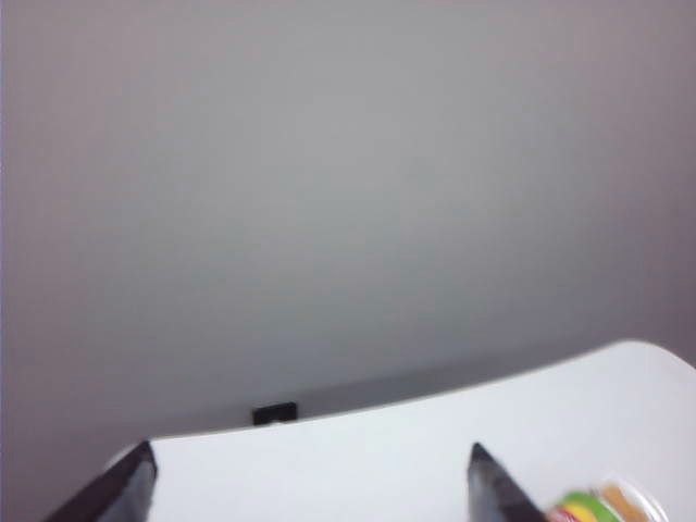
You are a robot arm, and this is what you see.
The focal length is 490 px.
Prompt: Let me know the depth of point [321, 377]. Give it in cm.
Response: Roughly 100.4 cm from the viewpoint.

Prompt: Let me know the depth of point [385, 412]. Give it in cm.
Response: Roughly 58.2 cm from the viewpoint.

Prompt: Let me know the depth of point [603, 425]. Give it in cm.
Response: Roughly 56.6 cm from the viewpoint.

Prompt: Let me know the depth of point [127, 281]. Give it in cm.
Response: Roughly 79.6 cm from the viewpoint.

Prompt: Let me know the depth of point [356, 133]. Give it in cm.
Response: Roughly 78.5 cm from the viewpoint.

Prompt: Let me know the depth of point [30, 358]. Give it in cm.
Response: Roughly 81.2 cm from the viewpoint.

